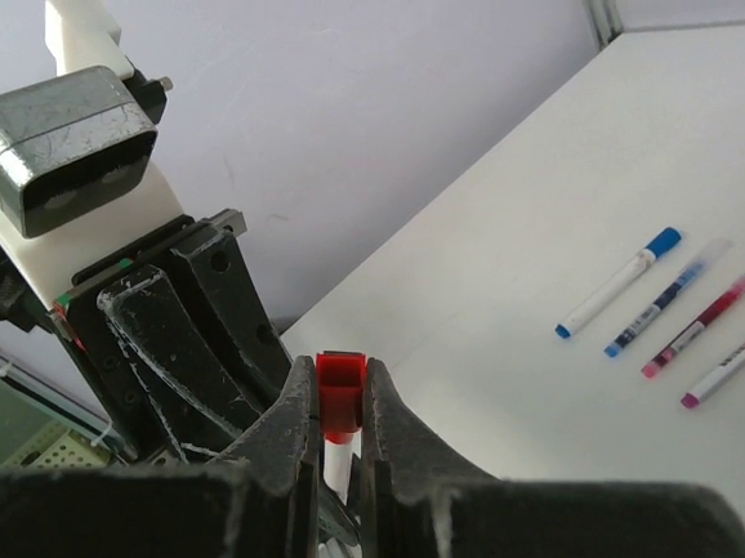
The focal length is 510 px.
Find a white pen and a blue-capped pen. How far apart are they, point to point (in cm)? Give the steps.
White pen: pixel (709, 383), depth ≈ 36.1 cm
Blue-capped pen: pixel (721, 245), depth ≈ 43.5 cm
Difference in the image plane ≈ 12.7 cm
Depth difference = 43.5 - 36.1 = 7.4 cm
Straight-line distance = √(difference in the image plane² + depth difference²) = √(12.7² + 7.4²) = 14.7 cm
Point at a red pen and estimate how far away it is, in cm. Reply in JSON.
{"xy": [740, 290], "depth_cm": 39.8}
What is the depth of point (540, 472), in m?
0.398
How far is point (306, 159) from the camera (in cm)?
73.2
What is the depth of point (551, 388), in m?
0.441
